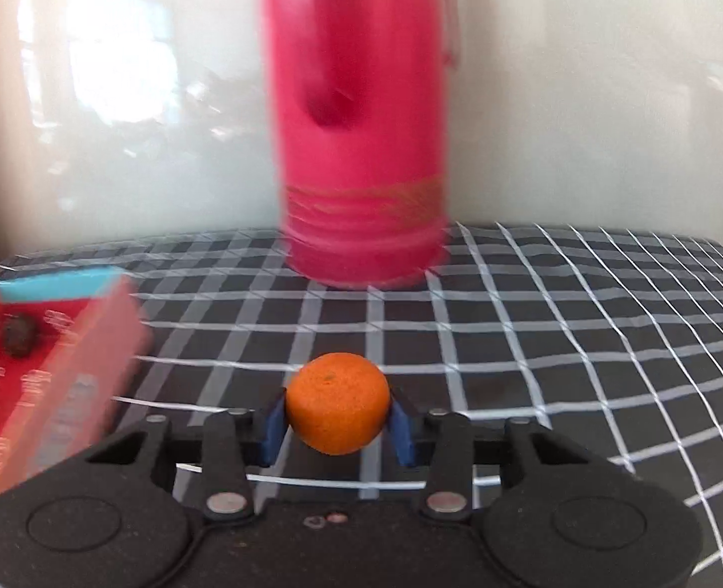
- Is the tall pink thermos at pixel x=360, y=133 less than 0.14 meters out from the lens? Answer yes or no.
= No
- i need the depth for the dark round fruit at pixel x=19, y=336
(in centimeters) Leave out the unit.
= 20.7
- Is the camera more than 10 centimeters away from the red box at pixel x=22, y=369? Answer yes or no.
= Yes
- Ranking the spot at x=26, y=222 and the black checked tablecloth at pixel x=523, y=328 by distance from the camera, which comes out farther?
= spot at x=26, y=222
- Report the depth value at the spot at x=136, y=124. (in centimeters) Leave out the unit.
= 35.7
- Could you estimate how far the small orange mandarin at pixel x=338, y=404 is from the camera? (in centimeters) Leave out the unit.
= 11.1
